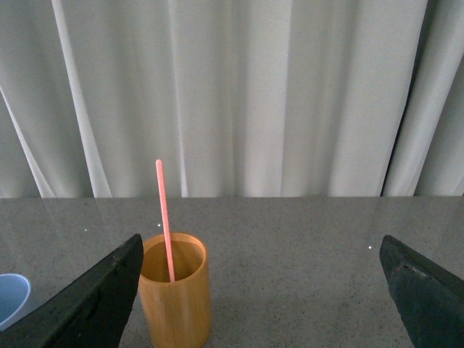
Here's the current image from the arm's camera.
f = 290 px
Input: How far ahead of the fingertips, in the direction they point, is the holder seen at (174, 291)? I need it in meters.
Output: 0.119 m
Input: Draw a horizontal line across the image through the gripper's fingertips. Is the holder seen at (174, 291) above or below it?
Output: below
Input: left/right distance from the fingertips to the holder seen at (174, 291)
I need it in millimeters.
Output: left: 67 mm
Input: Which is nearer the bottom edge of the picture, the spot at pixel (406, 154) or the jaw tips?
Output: the jaw tips
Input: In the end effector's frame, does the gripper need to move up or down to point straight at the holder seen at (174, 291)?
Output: down
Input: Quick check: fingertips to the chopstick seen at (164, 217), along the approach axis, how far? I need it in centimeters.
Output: 19.7 cm
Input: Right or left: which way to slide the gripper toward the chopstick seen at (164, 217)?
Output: left
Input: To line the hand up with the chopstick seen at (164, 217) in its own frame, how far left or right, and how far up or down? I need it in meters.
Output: left: 0.089 m, down: 0.143 m
